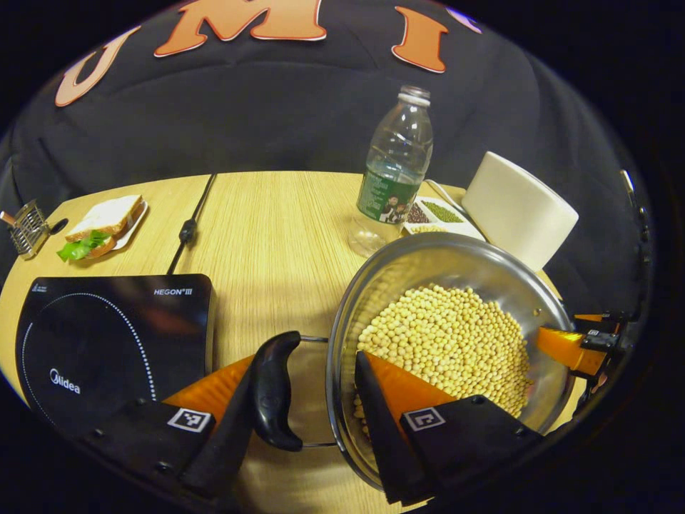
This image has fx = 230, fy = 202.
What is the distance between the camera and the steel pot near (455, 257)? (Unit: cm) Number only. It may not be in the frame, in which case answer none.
21.4

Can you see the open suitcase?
no

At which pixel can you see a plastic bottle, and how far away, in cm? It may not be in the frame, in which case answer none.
(394, 178), 20.9 centimetres

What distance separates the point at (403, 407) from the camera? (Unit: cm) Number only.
7.9

